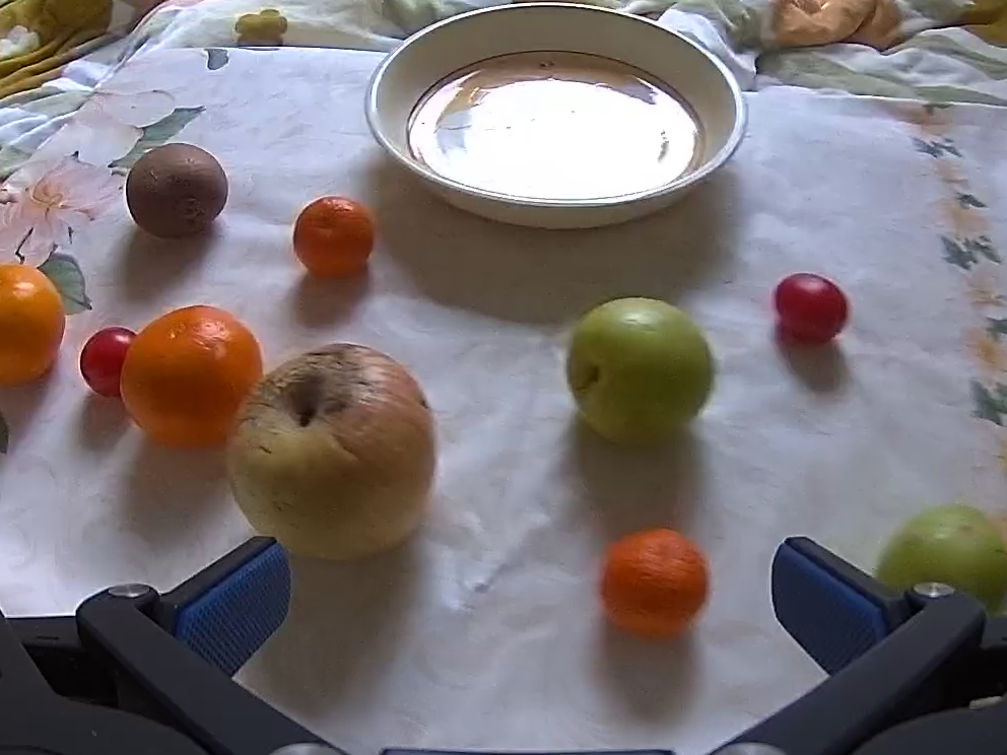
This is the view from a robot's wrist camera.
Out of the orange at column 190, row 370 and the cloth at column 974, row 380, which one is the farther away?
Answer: It would be the cloth.
